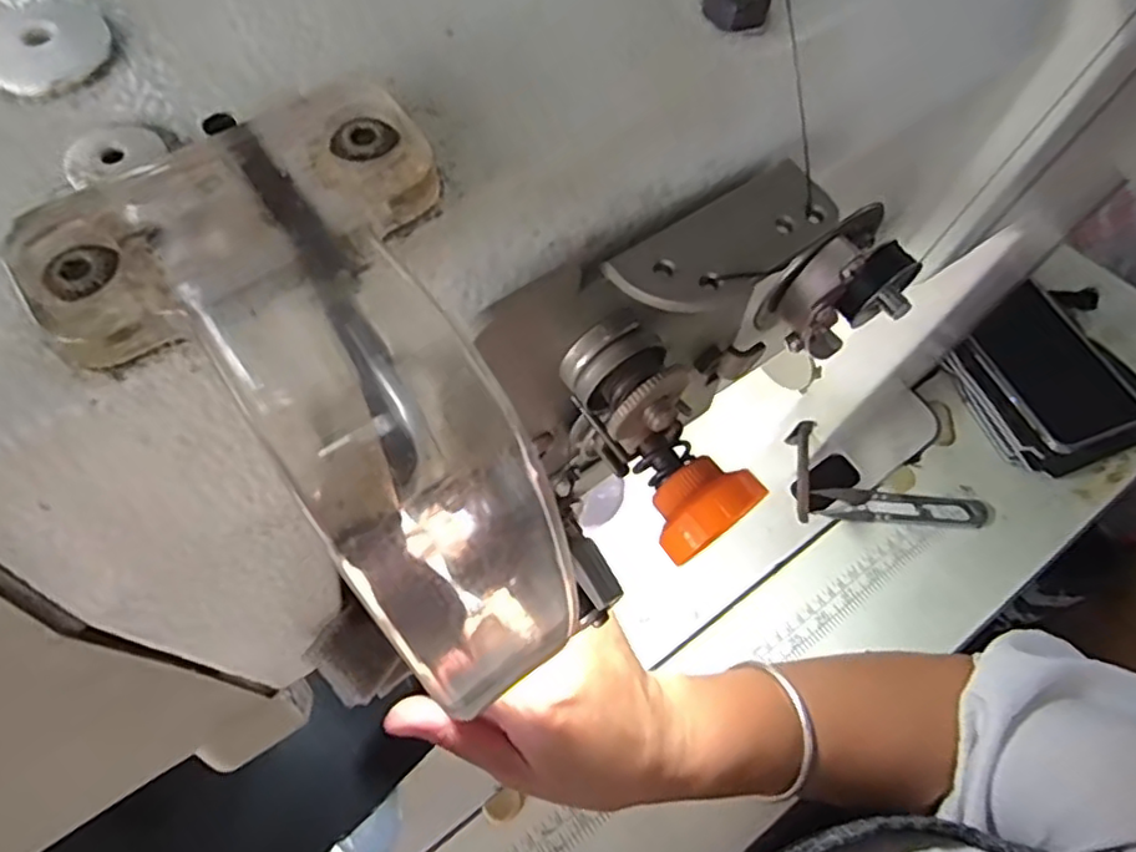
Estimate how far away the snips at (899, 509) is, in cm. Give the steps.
Endpoints: (809, 503), (989, 513)
Actual size: about 12.9 cm
Size in the image = sqrt((989 - 809)^2 + (513 - 503)^2) = 180 px
Focal length: about 730 px
Depth = focal length * actual size / size in the image = 730 * 12.9 / 180 = 52.3 cm
